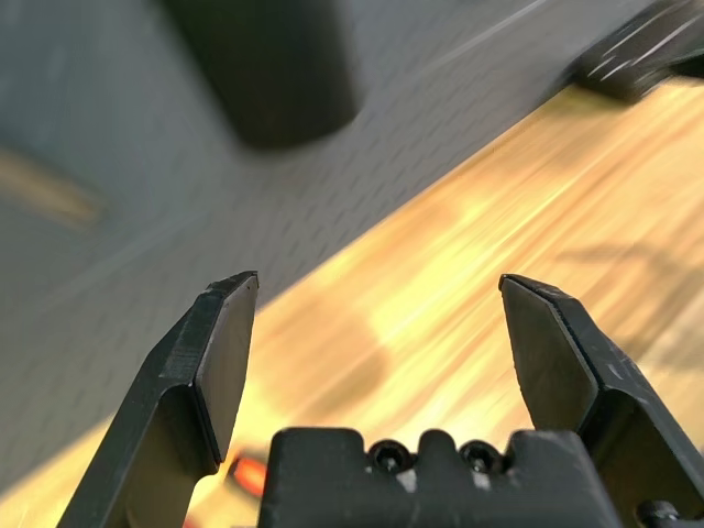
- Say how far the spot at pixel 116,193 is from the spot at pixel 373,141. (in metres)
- 0.193 metres
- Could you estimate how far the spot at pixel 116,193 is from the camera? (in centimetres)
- 24.6 centimetres
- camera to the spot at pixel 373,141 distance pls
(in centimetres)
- 35.1 centimetres
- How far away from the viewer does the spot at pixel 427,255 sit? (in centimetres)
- 38.4 centimetres
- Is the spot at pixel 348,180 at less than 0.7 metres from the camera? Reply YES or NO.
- YES
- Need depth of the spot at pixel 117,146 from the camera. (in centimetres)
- 23.3 centimetres
